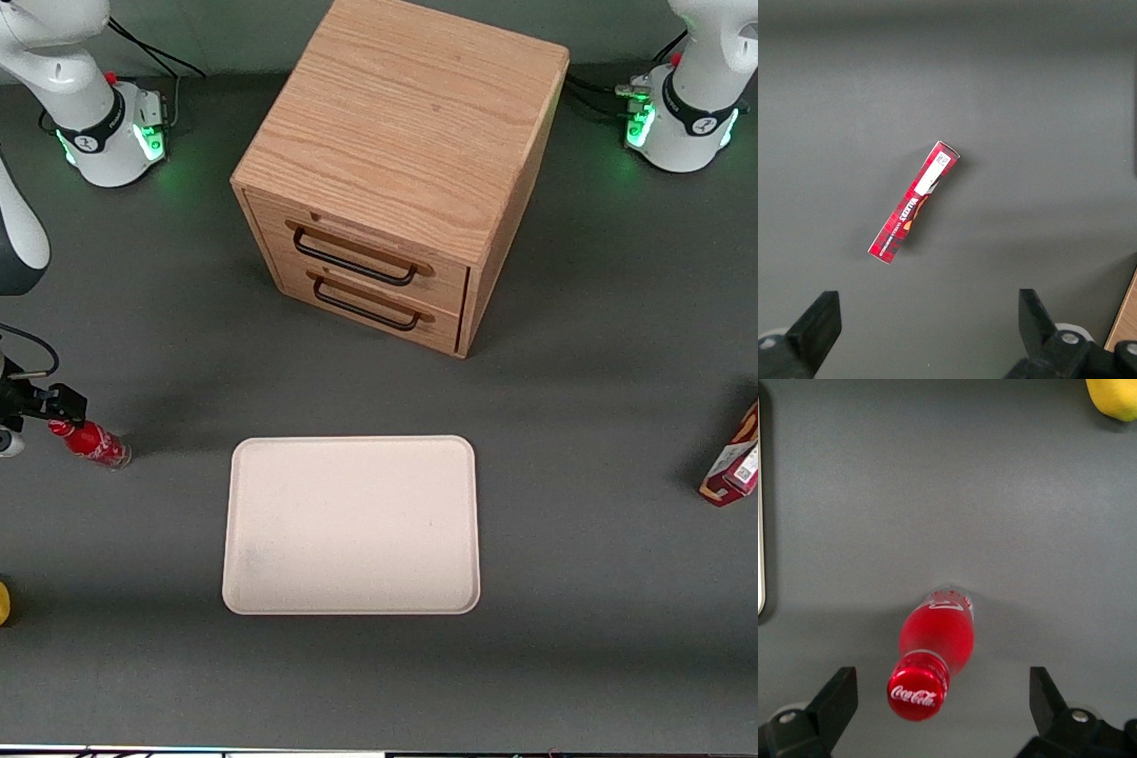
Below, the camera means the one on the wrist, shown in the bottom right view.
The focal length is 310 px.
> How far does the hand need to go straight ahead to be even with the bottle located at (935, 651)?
The bottle located at (935, 651) is 0.3 in ahead.
